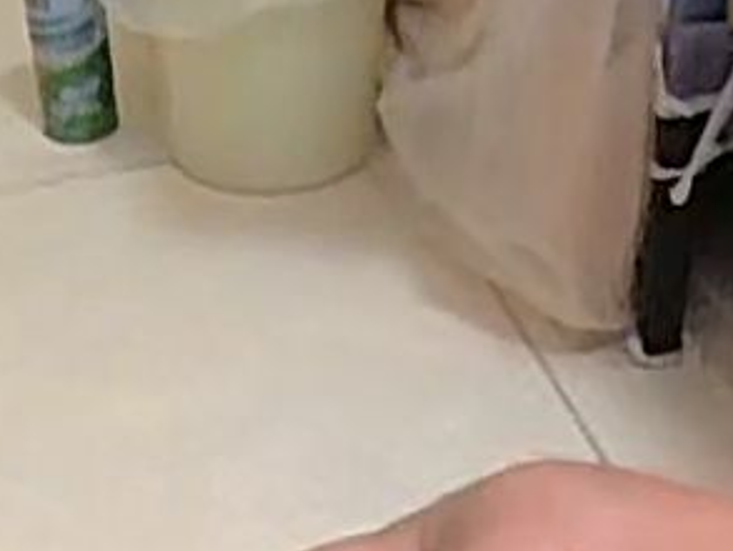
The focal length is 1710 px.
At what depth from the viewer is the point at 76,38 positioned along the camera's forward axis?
1.307 metres

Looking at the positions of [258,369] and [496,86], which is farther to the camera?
[258,369]

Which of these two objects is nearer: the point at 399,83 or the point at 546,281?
the point at 546,281

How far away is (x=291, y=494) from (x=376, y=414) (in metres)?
0.086

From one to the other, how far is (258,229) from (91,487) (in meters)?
0.275

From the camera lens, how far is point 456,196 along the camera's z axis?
1.146 meters

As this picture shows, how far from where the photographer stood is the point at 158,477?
1102 mm

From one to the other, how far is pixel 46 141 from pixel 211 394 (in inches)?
11.81

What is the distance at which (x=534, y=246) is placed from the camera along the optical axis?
1.092 metres

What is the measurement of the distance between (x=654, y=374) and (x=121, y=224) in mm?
414

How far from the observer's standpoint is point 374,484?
1.081 metres

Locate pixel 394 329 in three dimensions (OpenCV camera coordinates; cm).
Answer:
(1.8, 3.7, 117.9)

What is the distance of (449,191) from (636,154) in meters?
0.142

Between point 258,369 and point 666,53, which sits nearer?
point 666,53

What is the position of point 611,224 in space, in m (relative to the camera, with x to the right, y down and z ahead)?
(0.150, -0.031, 1.082)

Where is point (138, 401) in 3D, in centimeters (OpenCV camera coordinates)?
(-15.5, 8.6, 116.2)

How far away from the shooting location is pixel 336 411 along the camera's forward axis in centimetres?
113.7

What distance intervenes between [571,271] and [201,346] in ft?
0.875

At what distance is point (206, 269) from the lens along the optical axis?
1255mm

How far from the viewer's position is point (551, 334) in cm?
111.6

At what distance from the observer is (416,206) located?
48.58 inches
